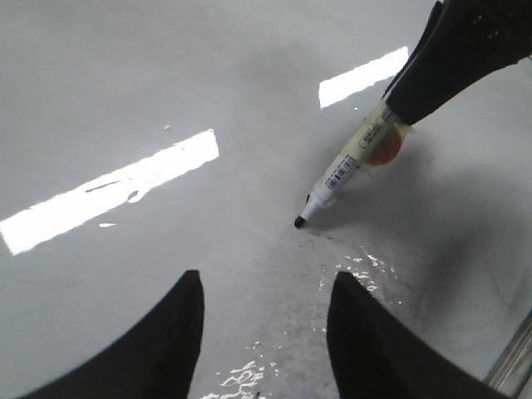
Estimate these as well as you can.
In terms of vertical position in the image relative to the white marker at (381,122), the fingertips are further down.
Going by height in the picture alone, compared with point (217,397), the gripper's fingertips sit higher.
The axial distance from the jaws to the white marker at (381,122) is 14.8 centimeters.
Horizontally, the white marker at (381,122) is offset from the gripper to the right.
